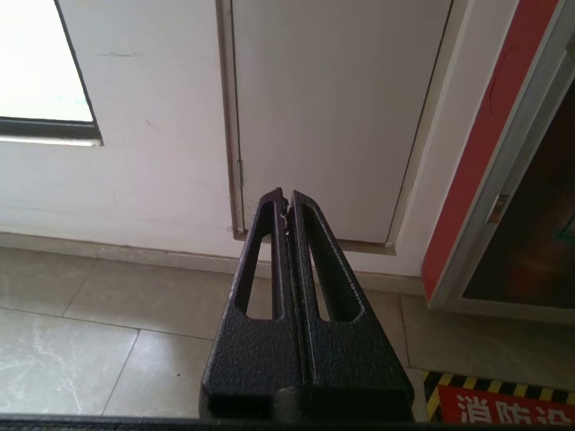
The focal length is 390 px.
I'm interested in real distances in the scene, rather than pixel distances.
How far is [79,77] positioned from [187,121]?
32.4cm

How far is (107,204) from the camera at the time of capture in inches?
53.63

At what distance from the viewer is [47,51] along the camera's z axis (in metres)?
1.090

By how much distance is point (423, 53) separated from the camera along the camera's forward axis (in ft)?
3.184

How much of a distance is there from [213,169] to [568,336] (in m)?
1.282

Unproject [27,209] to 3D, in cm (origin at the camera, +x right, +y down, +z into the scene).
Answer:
(-101.8, -2.5, 143.3)

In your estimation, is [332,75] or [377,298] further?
[377,298]

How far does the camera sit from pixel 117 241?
1489 mm

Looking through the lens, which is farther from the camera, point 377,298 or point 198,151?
point 377,298

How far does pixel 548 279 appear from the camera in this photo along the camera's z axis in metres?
1.106

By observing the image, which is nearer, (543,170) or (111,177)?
(543,170)

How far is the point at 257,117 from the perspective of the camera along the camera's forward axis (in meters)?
1.118

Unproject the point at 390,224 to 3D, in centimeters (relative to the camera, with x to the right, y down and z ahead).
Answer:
(33.7, 3.1, 132.5)

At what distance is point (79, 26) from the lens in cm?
96.0

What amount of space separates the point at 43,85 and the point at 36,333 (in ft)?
2.764

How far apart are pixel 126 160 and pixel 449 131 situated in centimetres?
95.7

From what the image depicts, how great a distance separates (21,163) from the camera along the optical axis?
1.281 metres
